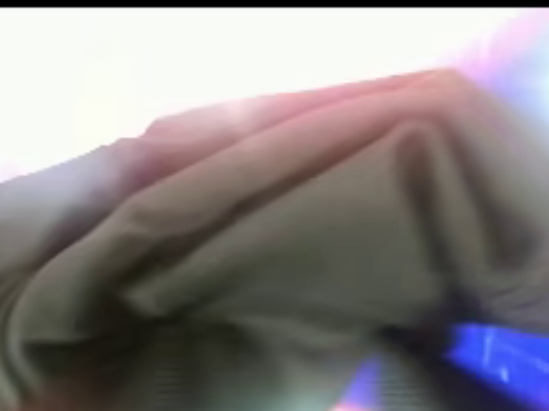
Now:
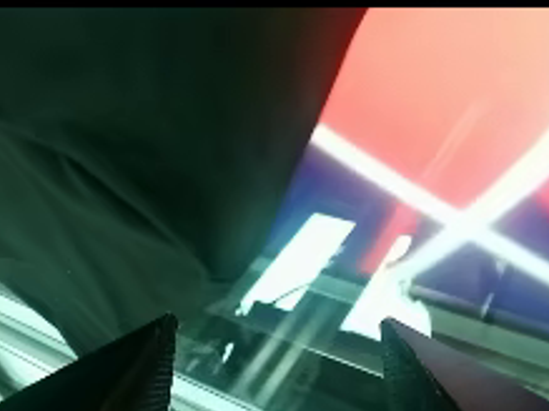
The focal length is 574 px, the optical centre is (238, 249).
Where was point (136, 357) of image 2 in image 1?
on the gripper
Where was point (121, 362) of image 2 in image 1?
on the gripper
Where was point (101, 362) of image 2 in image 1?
on the gripper
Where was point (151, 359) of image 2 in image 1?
on the gripper
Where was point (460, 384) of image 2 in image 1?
on the gripper
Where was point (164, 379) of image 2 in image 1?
on the gripper
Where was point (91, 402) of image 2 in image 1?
on the gripper
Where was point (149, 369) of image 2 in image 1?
on the gripper
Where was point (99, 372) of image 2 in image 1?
on the gripper
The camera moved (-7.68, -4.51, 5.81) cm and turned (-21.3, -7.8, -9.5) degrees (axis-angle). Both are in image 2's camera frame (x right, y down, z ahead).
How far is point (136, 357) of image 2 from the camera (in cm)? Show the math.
In image 1: it moves with the camera, so can't triangulate
Estimated depth ≈ 13.3 cm
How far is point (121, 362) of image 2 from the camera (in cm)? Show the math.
In image 1: it moves with the camera, so can't triangulate
Estimated depth ≈ 12.8 cm
